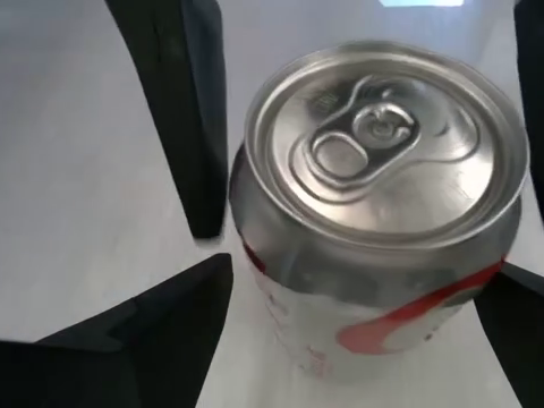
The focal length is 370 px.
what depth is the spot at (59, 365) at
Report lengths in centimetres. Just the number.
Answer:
4.9
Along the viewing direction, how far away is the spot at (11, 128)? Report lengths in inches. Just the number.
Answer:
10.5
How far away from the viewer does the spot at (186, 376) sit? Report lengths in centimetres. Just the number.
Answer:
8.1
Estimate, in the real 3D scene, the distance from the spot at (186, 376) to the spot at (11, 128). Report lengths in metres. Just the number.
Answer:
0.261
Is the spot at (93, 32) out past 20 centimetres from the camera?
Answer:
Yes
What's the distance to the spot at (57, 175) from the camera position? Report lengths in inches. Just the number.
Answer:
9.5
